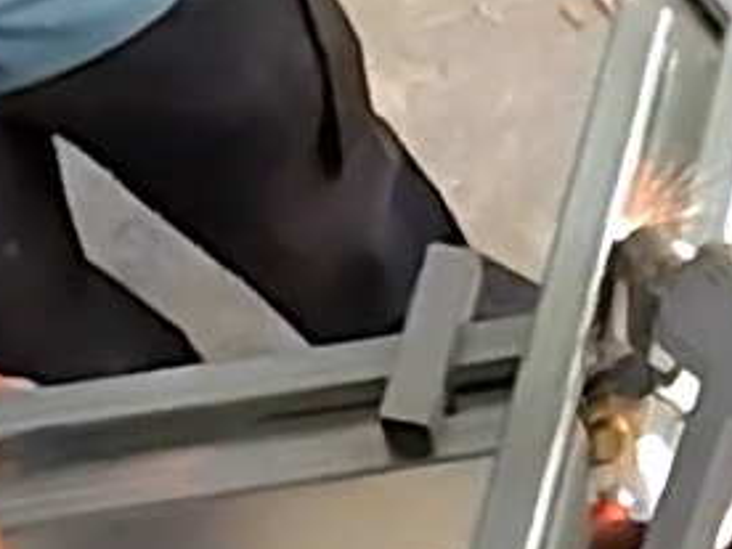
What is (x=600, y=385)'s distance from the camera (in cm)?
50.7

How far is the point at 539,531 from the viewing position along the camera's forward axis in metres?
0.516

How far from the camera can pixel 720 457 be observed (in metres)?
0.388

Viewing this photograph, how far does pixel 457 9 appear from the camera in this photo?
66.68 inches

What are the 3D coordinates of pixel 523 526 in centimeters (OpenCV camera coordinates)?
(4.9, 7.9, 51.8)

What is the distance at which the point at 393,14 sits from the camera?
1.693 metres

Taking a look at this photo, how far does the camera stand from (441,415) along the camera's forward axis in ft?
2.075

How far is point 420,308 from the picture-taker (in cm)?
65.1

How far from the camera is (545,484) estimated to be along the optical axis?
1.712ft

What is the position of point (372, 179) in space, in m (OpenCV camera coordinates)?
(0.006, -0.059, 1.061)

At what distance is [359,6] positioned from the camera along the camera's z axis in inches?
67.07
